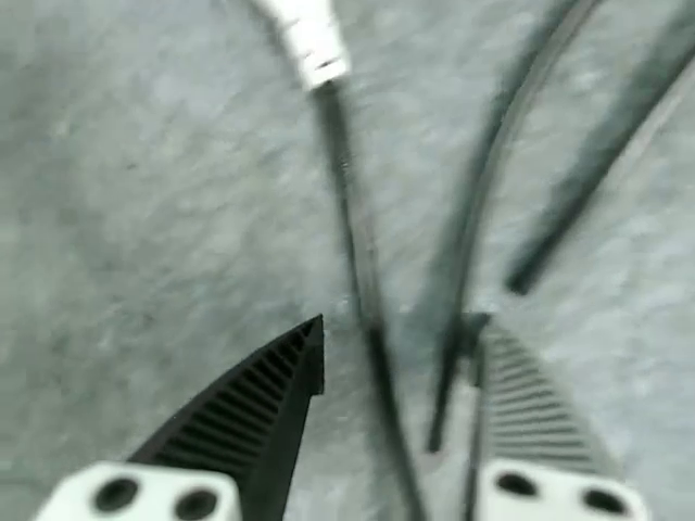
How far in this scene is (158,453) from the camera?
82mm

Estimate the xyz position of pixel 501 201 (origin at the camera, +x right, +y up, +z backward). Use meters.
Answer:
(0.032, 0.013, -0.103)

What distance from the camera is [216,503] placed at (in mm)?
72

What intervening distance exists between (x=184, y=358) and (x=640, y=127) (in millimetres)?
113

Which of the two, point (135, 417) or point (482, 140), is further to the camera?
point (135, 417)

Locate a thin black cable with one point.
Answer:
(353,228)

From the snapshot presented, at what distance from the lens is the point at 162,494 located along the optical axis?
0.07 meters

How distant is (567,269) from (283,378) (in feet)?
0.21

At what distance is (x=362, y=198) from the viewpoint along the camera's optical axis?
0.11 metres

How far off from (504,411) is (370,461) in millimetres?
42

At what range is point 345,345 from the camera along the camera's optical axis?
0.376 ft

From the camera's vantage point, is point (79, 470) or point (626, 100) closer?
point (626, 100)

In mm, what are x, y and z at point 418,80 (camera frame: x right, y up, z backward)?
(15, 37, -102)

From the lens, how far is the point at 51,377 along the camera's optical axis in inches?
5.14

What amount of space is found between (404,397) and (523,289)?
37 mm

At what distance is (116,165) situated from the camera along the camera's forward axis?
0.12m

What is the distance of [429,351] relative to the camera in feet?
0.36

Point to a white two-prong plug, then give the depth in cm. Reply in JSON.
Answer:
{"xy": [306, 39], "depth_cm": 10.4}

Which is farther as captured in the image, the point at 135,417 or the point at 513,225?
the point at 135,417
